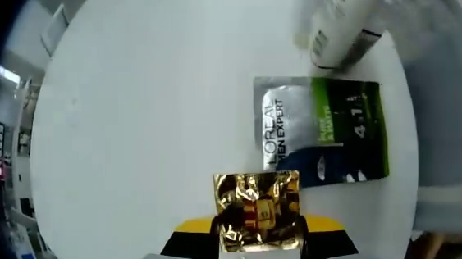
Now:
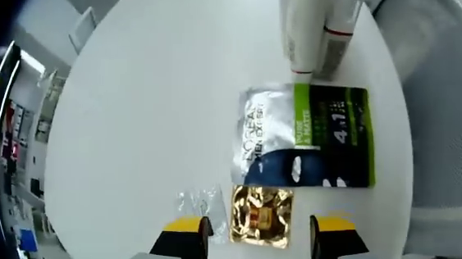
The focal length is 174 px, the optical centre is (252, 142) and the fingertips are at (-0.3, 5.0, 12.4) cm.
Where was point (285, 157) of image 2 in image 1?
[309, 156]
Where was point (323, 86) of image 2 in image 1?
[339, 80]
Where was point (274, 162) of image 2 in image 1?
[298, 162]
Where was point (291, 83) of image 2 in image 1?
[308, 76]
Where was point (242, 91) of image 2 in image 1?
[256, 84]
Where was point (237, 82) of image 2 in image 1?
[245, 74]
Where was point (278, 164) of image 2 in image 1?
[303, 164]
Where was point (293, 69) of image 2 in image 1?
[316, 63]
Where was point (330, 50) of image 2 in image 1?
[356, 47]
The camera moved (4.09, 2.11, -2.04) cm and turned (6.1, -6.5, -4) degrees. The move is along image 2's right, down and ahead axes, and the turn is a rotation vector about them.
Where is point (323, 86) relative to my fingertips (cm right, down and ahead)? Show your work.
Match in image 1: (339, 80)
Lens distortion: too large to triangulate
Depth ≈ 18.8 cm
Right of the camera ≈ 8.4 cm
Down from the camera ≈ -6.7 cm
Offset = (right, down, depth) - fingertips = (8.4, -6.7, 18.8) - (-0.3, 5.0, 12.4) = (8.7, -11.7, 6.4) cm
Is that point where the fingertips would close? no
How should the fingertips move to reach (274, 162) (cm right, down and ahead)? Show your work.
Match in image 1: (298, 162)
Lens distortion: small
Corrected for the turn = (298, 162) rotated by (-6.1, 6.5, 4) degrees = (319, 186)
Parallax in x = 319 - 274 = 45 px
Pixels from centre = 319 - 252 = 67 px
Depth = (focal length · move right - pixels from centre · move ahead) / parallax = (174 · 4.09 - 67 · (-2.04)) / 45 = (711.66 - (-136.68)) / 45 = 848.34 / 45 = 18.9 cm
Right of the camera = (x - centre x) · depth / focal length = (274 - 252) · 18.9 / 174 = 2.4 cm
Down from the camera = (y - centre y) · depth / focal length = (162 - 142) · 18.9 / 174 = 2.2 cm
Offset = (right, down, depth) - fingertips = (2.4, 2.2, 18.9) - (-0.3, 5.0, 12.4) = (2.7, -2.8, 6.5) cm
Is that point where the fingertips would close? no
